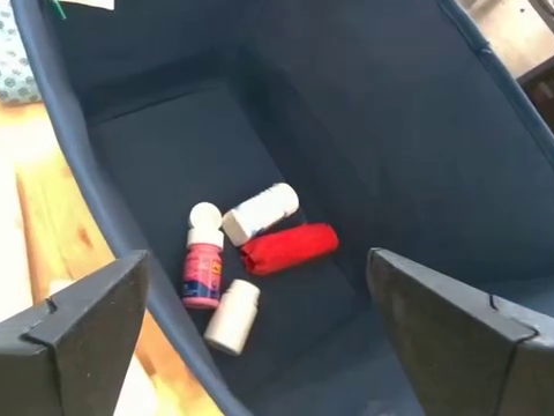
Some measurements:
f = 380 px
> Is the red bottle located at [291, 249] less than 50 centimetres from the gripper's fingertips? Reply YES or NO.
YES
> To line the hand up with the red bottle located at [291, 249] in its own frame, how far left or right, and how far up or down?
right: 5.2 centimetres and down: 13.1 centimetres
